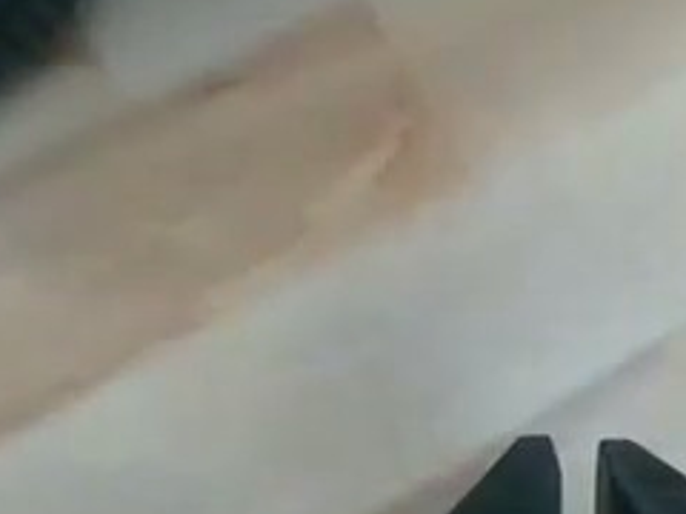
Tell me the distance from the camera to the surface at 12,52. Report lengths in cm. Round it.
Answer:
Approximately 18 cm
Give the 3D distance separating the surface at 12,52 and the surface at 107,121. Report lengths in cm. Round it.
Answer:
Approximately 2 cm
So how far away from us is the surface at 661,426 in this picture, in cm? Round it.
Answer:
Approximately 16 cm
